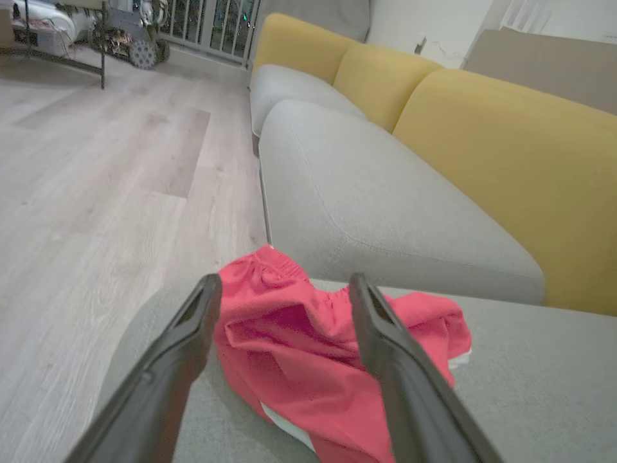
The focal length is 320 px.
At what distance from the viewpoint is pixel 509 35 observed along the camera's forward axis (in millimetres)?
1408

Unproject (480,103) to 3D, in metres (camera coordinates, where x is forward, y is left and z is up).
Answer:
(1.112, -0.571, 0.427)

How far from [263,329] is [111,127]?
1.620 meters

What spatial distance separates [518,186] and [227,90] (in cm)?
250.9

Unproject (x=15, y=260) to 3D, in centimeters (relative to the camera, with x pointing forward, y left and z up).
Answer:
(68.8, 68.6, -6.7)

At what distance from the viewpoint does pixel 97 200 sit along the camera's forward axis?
969mm

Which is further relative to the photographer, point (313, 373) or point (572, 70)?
point (572, 70)

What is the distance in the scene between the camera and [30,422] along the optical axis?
463 millimetres

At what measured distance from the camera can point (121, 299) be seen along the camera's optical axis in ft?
2.317

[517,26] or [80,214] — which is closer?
[80,214]

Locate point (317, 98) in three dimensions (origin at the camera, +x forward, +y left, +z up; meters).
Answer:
(1.583, -0.041, 0.649)

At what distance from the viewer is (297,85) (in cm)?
175.0

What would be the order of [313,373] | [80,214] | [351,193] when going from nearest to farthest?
[313,373], [351,193], [80,214]

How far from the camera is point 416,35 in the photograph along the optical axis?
2.174m

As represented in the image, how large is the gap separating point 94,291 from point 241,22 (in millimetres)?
3369

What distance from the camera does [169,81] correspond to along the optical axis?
2433 millimetres

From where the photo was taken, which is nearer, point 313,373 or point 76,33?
point 313,373

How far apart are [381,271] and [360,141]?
2.094ft

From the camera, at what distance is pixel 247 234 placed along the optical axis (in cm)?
108.7

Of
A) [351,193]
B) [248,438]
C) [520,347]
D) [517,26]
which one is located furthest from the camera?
[517,26]

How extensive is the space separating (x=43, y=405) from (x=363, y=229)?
2.040 feet

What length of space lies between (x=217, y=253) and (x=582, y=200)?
91.0 centimetres

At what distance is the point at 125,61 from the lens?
254.0cm
